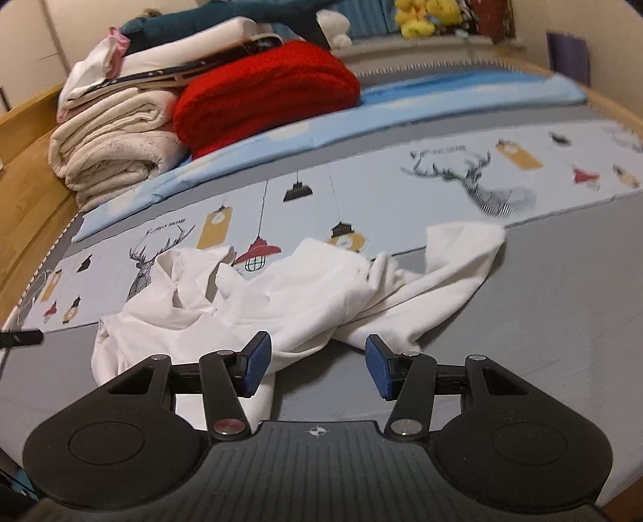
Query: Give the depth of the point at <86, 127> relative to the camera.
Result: The distance between the lens and the point at <86, 127> is 30.0 inches.
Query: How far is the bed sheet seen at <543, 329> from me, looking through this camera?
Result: The distance from the camera to the bed sheet seen at <543, 329> is 9.6 inches.
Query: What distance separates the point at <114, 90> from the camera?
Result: From the lens, the point at <114, 90> is about 28.6 inches away.
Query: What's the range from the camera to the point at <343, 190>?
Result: As far as I can tell, the point at <343, 190> is 20.5 inches from the camera.
